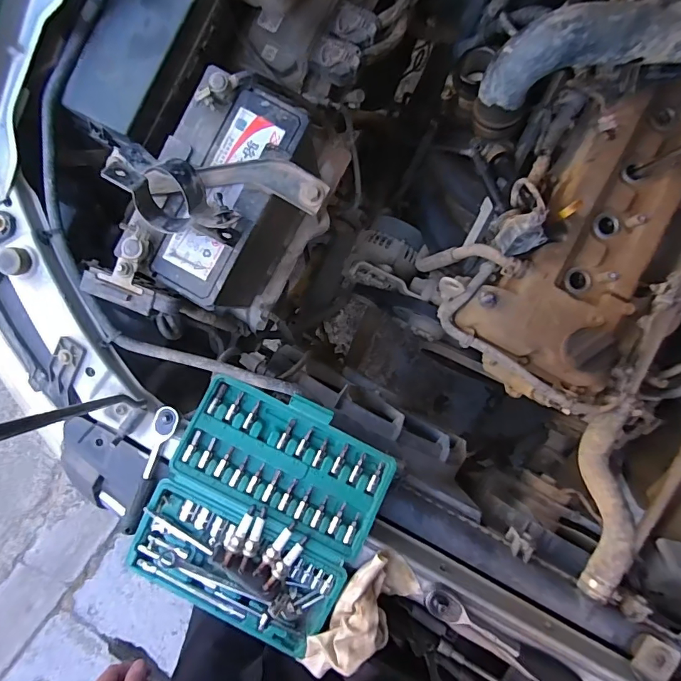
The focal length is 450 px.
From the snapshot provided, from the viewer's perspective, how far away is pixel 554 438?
1026 mm

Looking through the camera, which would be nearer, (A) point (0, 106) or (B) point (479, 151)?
(A) point (0, 106)

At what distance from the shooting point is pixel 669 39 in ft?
1.632

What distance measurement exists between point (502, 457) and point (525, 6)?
955 millimetres

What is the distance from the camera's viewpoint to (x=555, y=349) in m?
0.592

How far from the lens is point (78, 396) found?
51.7 cm

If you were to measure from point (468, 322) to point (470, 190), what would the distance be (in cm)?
22.6

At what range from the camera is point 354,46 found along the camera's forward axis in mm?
612

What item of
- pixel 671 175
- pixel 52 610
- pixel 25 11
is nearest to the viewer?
pixel 25 11

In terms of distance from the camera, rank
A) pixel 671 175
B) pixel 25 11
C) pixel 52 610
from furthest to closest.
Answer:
1. pixel 52 610
2. pixel 671 175
3. pixel 25 11

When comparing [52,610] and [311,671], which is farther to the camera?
[52,610]

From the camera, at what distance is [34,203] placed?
1.674ft

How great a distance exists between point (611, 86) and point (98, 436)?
0.769 metres

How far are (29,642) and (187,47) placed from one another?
73.89 inches

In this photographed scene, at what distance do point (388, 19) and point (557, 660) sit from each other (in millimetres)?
820

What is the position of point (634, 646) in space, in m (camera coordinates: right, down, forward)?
(0.357, 0.374, 0.575)

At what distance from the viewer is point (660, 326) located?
2.101 ft

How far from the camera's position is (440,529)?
55.7 centimetres

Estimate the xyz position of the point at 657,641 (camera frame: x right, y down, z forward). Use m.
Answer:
(0.377, 0.360, 0.564)

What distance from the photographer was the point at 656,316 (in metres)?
0.619

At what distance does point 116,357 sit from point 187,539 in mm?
228

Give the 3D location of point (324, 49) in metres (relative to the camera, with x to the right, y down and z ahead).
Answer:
(-0.024, -0.391, 0.611)
